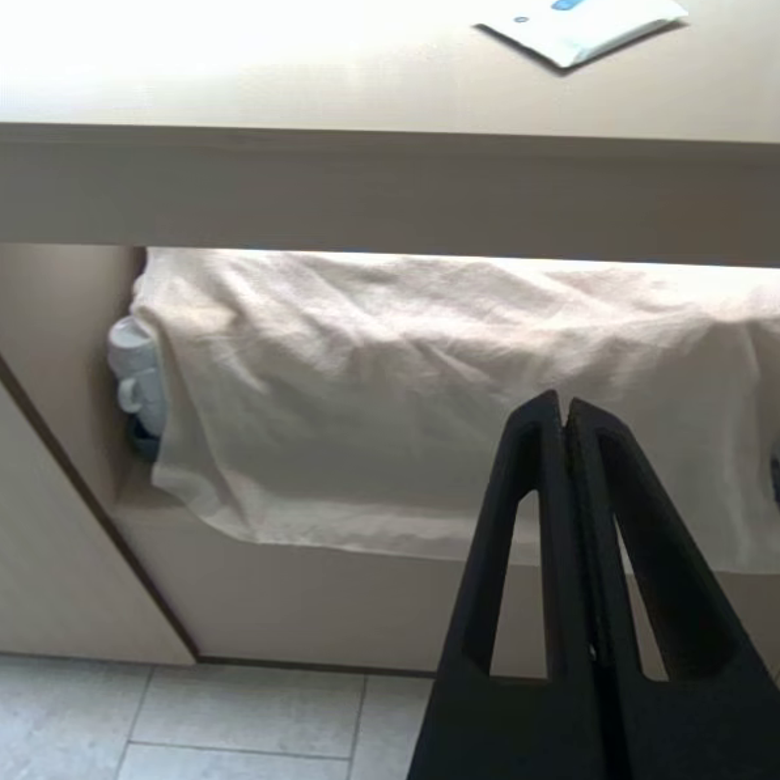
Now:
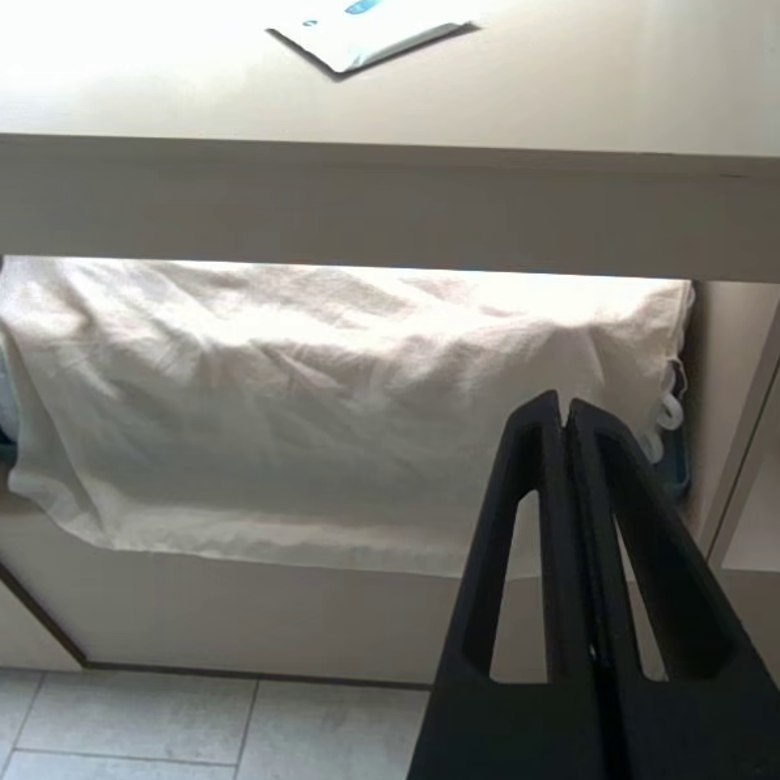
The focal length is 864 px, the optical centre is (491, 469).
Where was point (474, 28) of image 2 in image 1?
[683, 23]
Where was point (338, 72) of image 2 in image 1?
[562, 67]
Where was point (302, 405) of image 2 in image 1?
[452, 399]
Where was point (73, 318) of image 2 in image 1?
[223, 313]
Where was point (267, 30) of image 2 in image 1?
[477, 26]
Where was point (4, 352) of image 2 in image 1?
[157, 347]
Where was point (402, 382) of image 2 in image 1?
[555, 377]
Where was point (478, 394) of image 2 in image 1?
[632, 388]
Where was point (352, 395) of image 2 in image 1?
[504, 390]
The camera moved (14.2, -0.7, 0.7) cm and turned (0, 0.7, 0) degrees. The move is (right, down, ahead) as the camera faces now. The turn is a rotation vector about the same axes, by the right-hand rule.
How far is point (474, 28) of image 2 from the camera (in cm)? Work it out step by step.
In image 1: (683, 23)
Lens distortion: small
Corrected for the turn = (683, 23) rotated by (0, -0.7, 0) degrees = (672, 24)
Parallax in x = 672 - 474 = 198 px
Pixels from centre = 672 - 491 = 181 px
Depth = (focal length · move right - pixels from centre · move ahead) / parallax = (864 · 14.2 - 181 · 0.7) / 198 = (12268.8 - 126.7) / 198 = 12142.1 / 198 = 61.3 cm
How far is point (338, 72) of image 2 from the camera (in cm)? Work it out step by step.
In image 1: (562, 67)
Lens distortion: small
Corrected for the turn = (562, 67) rotated by (0, -0.7, 0) degrees = (551, 67)
Parallax in x = 551 - 338 = 213 px
Pixels from centre = 551 - 491 = 60 px
Depth = (focal length · move right - pixels from centre · move ahead) / parallax = (864 · 14.2 - 60 · 0.7) / 213 = (12268.8 - 42) / 213 = 12226.8 / 213 = 57.4 cm
